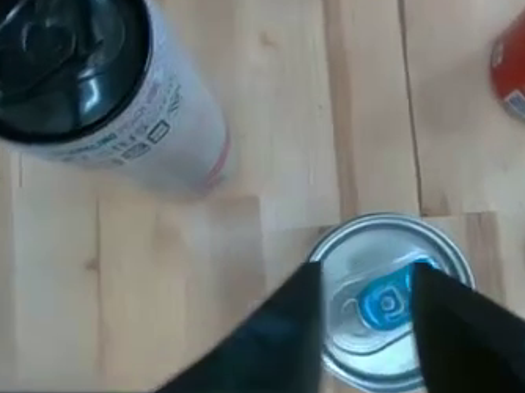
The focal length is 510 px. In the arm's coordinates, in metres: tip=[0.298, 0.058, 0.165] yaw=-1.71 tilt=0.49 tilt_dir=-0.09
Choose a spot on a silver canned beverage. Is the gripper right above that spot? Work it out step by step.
Silver canned beverage: pixel (370, 252)
Where the gripper would land: (369, 282)
Offset right in the image ≈ 0.000 m
Offset up in the image ≈ 0.009 m
Image right, in the arm's axes = (cos(yaw), sin(yaw)) = (cos(-1.71), sin(-1.71)) = (-0.139, -0.990)
Image up, in the arm's axes = (-sin(yaw), cos(yaw)) = (0.990, -0.139)
Move = offset right * image right + offset up * image up = 0.000 * (-0.139, -0.990) + 0.009 * (0.990, -0.139) = (0.009, -0.001) m
Goal = tip + move = (0.298, 0.058) + (0.009, -0.001) = (0.307, 0.057) m
Length of the move = sqrt(0.009^2 + (-0.001)^2) = 0.009 m
Lined up (within 0.02 m)? 0.009 < 0.02, so yes
